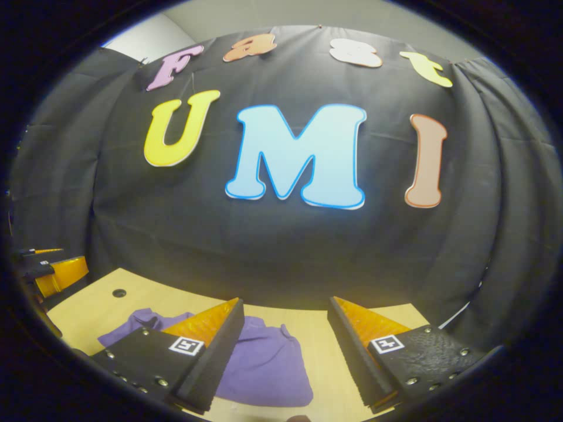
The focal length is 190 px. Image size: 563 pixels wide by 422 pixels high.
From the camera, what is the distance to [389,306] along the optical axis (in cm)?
45.6

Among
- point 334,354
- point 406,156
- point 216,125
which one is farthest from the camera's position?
point 216,125

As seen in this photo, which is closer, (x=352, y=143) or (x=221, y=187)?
(x=352, y=143)

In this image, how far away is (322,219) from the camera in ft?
1.42

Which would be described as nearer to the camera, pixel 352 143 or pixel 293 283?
pixel 352 143

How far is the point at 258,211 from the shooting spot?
0.45 meters

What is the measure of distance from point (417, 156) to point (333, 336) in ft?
1.86

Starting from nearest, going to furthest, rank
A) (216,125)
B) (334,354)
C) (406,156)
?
(334,354) < (406,156) < (216,125)

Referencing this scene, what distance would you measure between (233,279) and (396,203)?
49.2cm

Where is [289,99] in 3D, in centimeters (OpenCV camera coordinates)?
(1.8, -33.9, 42.5)

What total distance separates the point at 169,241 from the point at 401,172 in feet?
2.25

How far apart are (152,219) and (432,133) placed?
900 millimetres

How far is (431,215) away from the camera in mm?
404

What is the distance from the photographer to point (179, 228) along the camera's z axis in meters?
0.49

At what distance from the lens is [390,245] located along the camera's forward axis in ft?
1.40

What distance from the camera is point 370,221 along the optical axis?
1.379ft

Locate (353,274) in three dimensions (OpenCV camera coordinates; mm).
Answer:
(191, 190, 447)

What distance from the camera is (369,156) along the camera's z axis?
0.40 meters

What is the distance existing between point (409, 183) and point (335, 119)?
26.1cm

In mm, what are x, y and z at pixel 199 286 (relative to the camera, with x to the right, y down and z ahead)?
(-256, 263, 499)

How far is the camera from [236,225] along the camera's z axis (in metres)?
0.47

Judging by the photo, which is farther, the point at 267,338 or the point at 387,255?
the point at 387,255

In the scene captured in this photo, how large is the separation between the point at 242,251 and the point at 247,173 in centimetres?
22.2
